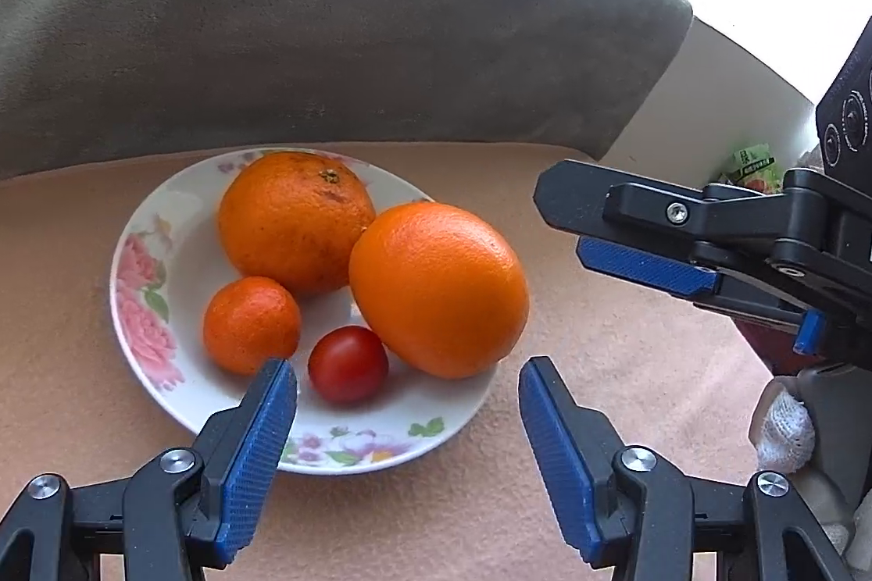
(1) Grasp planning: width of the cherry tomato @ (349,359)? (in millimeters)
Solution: In reality, the cherry tomato @ (349,359) is 32 mm wide.
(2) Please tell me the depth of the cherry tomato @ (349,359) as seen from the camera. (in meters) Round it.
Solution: The cherry tomato @ (349,359) appears at a camera distance of 0.19 m.
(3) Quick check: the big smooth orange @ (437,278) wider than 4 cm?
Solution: Yes.
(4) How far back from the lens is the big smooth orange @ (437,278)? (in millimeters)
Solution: The big smooth orange @ (437,278) sits 172 mm from the camera.
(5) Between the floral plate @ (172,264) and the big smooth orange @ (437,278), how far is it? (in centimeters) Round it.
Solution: The segment joining the big smooth orange @ (437,278) and the floral plate @ (172,264) has a length of 12 cm.
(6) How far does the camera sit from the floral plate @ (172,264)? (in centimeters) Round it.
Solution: Measured from the camera, the floral plate @ (172,264) is 20 cm away.
